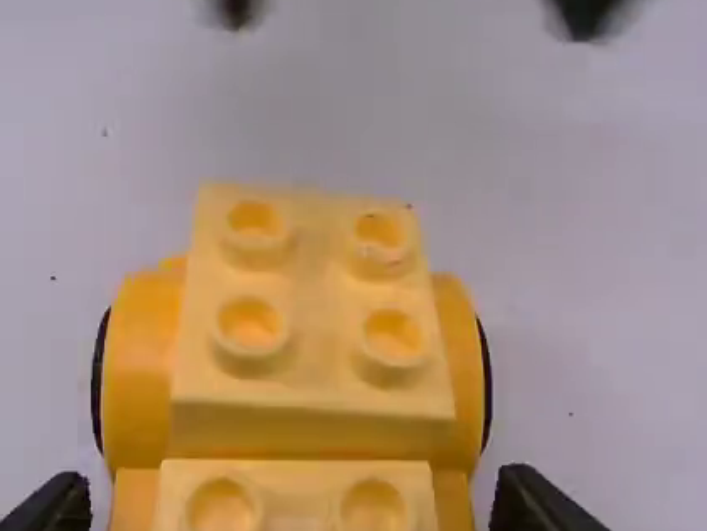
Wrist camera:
**Estimate the vertical offset, in the gripper's own frame, from the end-effector axis to the yellow taxi seen at (310, 317). Use centimetres. Positive means down.**
-3.0

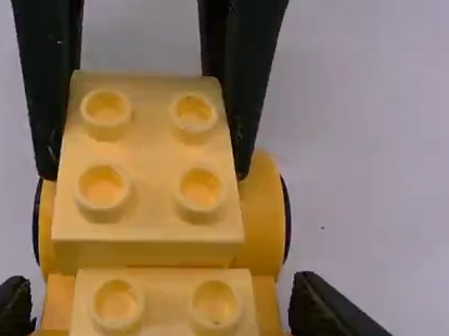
**Estimate the vertical offset, in the gripper's own frame, from the end-effector axis to the dark wheel seen at (287, 220). Use centimetres. Positive means down.**
-1.1

